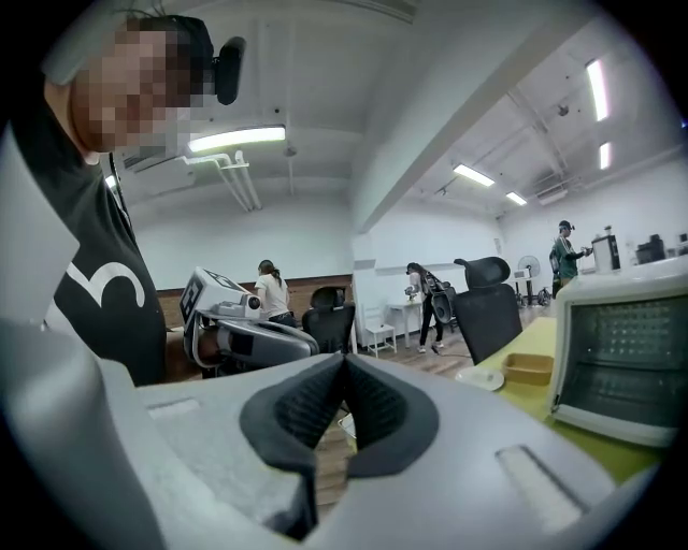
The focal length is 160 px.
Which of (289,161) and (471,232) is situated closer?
(289,161)

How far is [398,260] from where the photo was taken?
3.173 m

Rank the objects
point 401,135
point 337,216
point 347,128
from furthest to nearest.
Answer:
point 337,216 > point 347,128 > point 401,135

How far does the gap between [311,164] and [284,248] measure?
1.532 meters

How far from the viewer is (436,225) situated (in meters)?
3.509

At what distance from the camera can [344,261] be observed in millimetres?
2990

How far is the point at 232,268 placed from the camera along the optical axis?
98.09 inches

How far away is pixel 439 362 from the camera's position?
1852mm

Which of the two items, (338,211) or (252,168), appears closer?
(252,168)

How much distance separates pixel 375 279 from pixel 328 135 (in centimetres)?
249.7

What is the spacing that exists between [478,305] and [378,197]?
182.9 cm

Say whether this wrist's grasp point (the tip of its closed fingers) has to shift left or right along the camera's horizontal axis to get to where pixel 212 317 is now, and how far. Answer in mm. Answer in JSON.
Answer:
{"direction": "left", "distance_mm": 141}

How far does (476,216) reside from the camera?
3.932 meters

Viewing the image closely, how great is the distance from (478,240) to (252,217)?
566.8 centimetres

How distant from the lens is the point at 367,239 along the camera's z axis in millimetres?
2971

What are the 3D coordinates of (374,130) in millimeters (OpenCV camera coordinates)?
(376, -1932, 1696)

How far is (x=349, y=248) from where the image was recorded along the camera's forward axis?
3.036m

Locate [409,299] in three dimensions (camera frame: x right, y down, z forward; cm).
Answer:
(123.7, 44.3, 305.5)

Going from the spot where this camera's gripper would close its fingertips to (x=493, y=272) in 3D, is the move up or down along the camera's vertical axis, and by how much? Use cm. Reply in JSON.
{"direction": "up", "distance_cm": 7.5}

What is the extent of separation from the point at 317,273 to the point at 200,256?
2.217 meters

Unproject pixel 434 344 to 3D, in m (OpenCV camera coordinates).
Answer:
(1.520, 1.160, 2.464)

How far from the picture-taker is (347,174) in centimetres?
274.0

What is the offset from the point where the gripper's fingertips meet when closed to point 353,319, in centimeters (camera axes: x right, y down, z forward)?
(6.7, 31.6, 125.8)

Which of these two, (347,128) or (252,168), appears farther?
(252,168)

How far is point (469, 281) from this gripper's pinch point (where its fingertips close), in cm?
71.3

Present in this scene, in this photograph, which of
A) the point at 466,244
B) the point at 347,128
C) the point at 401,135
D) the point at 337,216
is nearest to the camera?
the point at 401,135

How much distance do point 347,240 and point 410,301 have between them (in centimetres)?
169.2
